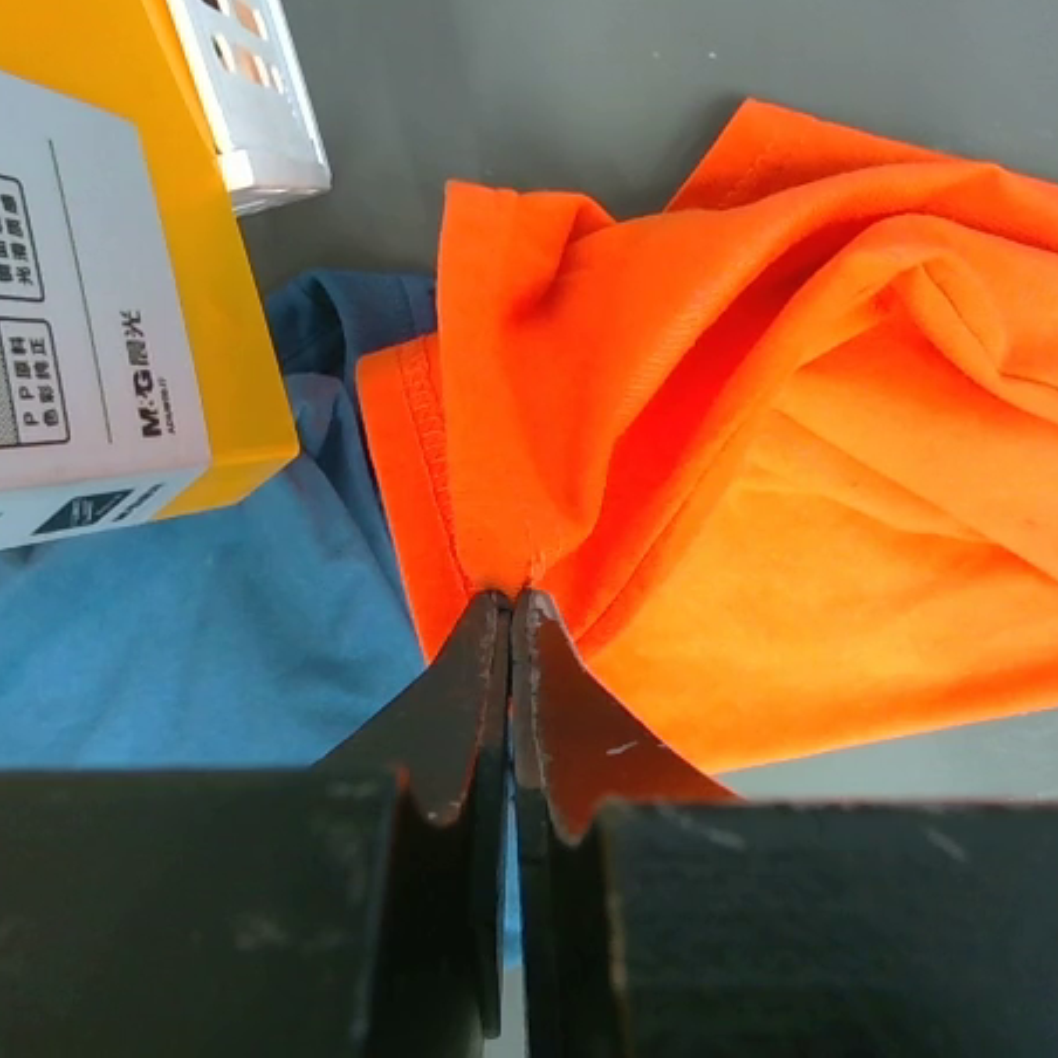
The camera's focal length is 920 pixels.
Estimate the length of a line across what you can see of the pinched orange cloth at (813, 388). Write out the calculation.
Actual size ≈ 19.7 cm
Edge pixels: (764, 106), (875, 738)
Size in pixels = sqrt((875 - 764)^2 + (738 - 106)^2) = 642 px
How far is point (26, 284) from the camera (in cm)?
11.3
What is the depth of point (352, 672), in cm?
25.6
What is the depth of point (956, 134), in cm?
24.3
